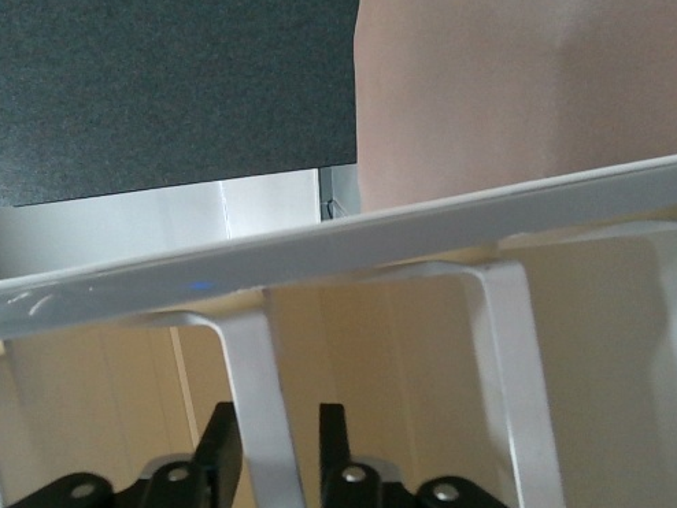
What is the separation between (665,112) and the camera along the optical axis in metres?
0.195

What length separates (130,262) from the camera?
0.381ft

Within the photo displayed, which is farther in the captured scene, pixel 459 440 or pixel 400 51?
pixel 400 51

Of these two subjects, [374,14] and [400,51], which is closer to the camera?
[400,51]

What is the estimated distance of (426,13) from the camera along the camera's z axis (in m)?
0.371

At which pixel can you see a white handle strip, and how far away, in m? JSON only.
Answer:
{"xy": [259, 384], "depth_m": 0.125}

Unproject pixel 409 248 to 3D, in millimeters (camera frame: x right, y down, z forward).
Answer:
(17, -1, 129)

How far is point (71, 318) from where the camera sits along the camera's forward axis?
114 mm

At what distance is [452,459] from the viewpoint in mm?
175

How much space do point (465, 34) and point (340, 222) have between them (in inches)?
9.66

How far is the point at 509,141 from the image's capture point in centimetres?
29.5

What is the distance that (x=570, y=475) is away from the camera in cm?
17.6

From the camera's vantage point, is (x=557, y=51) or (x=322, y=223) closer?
(x=322, y=223)

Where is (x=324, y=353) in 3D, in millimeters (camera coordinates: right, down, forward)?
(-7, 43, 228)

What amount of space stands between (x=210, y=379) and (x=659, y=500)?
174 millimetres

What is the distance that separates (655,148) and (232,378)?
175 mm

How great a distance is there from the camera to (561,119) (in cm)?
25.0

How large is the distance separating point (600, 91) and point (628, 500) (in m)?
0.155
